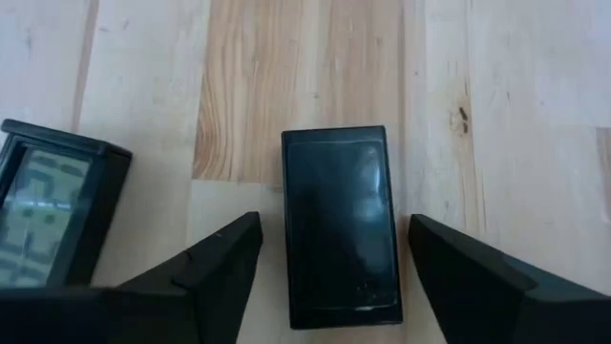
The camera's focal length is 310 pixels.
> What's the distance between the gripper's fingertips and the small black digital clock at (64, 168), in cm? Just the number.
9.0
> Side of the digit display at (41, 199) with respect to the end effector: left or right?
left
